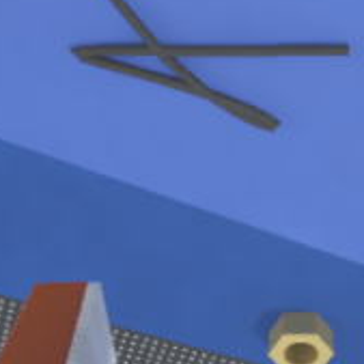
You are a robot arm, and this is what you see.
Q1. Can you measure the nut seen at column 300, row 354 to the spot at pixel column 201, row 3, in cm? Digits only.
A1. 21.8

Q2. how far is it the spot at pixel column 265, row 147 to the spot at pixel column 276, row 162
Measure in cm. Digits only.
A2. 1.0

Q3. Report the depth value at the nut seen at column 300, row 354. Measure in cm. Digits only.
A3. 42.3

Q4. At what distance from the camera does the spot at pixel column 265, row 147 appear, in cm? Digits only.
A4. 35.0

Q5. Let me know the depth of the spot at pixel column 211, row 42. Measure in cm. Digits only.
A5. 32.1

Q6. From the camera, how far is the spot at pixel column 201, row 3, in cm? Digits only.
A6. 31.1

